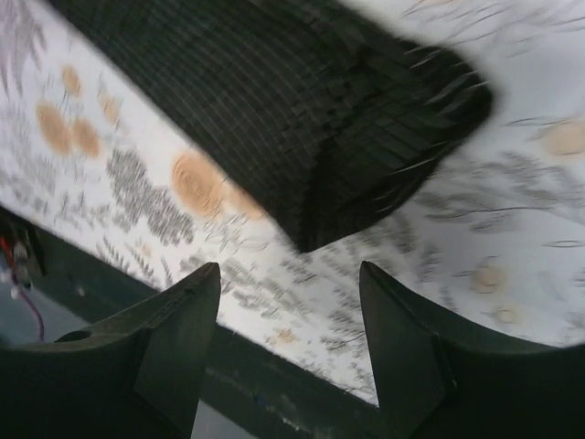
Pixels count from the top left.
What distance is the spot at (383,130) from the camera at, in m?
around 0.124 metres
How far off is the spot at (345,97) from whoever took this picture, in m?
around 0.127 metres
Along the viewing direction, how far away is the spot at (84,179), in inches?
around 11.0 inches
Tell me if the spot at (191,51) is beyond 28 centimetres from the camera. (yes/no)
no
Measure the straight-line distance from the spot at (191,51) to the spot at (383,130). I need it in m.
around 0.096 metres
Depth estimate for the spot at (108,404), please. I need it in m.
around 0.062 metres
